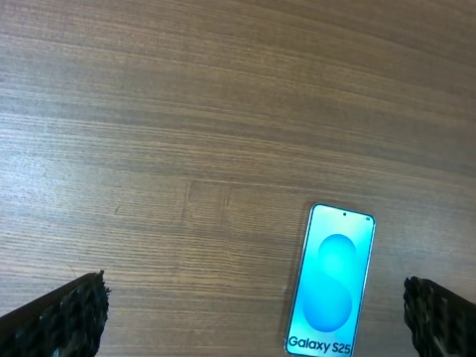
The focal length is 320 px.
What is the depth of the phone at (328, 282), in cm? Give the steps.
True span ≈ 6.9 cm
Edge pixels: (298, 277), (364, 289)
Apparent span = √((364 - 298)² + (289 - 277)²) = 67 px
Depth = focal length × true span / apparent span = 320 × 6.9 / 67 = 33.0 cm
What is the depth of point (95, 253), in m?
0.279
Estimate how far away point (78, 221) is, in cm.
27.8
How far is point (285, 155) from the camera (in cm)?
32.4
